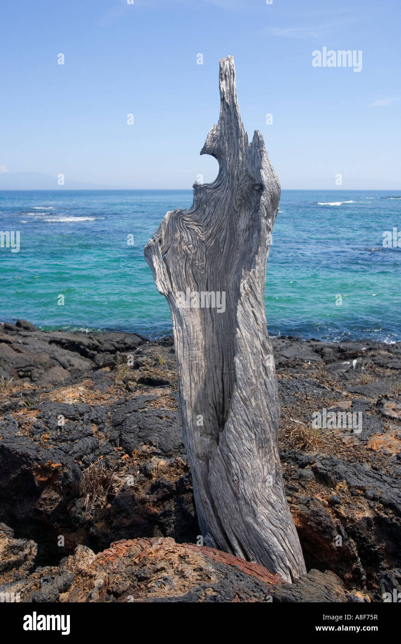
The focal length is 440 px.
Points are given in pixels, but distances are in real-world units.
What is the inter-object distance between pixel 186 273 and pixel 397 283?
20.6m

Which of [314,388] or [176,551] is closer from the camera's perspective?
[176,551]

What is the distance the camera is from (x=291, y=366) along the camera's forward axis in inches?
395

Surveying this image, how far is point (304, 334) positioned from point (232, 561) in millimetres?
12446

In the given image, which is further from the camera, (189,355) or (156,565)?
(189,355)

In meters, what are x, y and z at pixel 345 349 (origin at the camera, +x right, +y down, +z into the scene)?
(4.03, 0.76, 12.31)

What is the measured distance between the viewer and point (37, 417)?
5367mm

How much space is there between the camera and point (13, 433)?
16.5 ft

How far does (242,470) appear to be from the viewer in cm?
385

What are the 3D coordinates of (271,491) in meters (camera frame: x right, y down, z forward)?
(0.63, 1.50, 3.94)

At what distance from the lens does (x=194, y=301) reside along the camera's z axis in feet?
15.0

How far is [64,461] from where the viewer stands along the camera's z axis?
15.4 feet

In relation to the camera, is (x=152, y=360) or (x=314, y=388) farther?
(x=152, y=360)

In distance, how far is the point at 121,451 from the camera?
200 inches

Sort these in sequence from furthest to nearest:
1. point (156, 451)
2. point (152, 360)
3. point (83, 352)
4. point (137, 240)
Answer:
point (137, 240) > point (83, 352) > point (152, 360) > point (156, 451)

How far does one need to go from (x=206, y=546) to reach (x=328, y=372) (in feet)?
20.1

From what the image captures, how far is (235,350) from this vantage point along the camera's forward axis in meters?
4.05

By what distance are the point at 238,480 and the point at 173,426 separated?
1.69m

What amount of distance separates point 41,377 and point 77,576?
7077 millimetres

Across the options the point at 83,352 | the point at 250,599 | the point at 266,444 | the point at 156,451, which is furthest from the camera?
the point at 83,352

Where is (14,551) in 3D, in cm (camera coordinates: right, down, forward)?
(-178, 220, 426)

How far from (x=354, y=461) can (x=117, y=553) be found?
2756mm
